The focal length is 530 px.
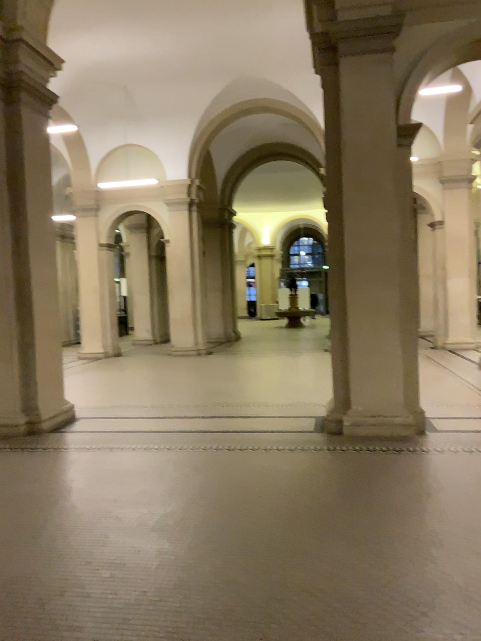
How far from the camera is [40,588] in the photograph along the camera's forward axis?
2.80 meters

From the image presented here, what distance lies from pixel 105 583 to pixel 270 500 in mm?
1416

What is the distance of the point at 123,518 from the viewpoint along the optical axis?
3.65 m

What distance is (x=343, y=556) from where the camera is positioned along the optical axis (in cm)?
303

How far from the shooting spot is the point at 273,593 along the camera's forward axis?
2.67 m

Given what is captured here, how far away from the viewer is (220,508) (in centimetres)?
376

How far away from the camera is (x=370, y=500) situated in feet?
12.6

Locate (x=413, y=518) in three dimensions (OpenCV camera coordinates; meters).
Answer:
(1.14, 1.35, 3.51)

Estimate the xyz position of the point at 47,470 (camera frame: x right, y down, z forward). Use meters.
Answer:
(-1.69, 1.38, 4.70)

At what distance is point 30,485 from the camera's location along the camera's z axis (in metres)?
4.36

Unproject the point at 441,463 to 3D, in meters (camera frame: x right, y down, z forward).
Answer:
(1.74, 1.29, 4.61)

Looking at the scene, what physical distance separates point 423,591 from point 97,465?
3.04m

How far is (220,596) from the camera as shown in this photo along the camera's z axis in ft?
8.75

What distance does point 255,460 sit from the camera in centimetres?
482
